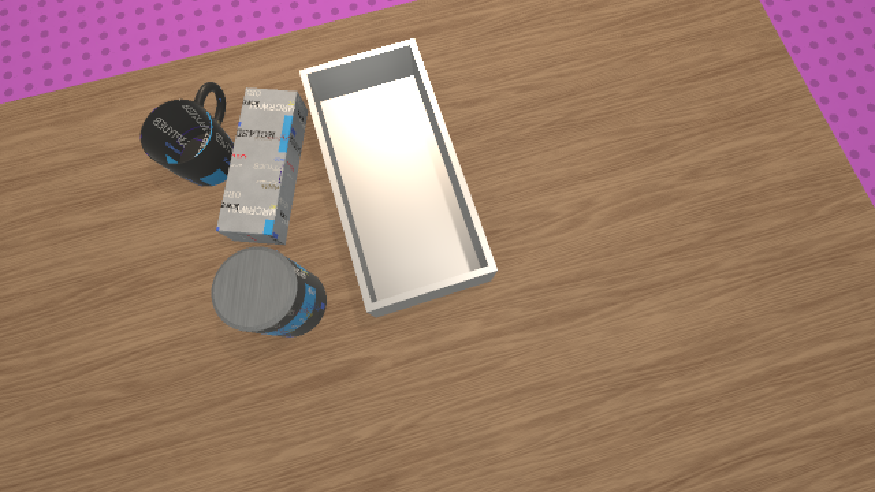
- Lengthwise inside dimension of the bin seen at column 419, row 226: 26 cm
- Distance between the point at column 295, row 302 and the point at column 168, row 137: 27 cm
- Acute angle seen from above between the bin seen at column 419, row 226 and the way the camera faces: 15°
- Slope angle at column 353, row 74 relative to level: 90°
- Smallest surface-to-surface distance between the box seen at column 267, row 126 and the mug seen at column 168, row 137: 1 cm
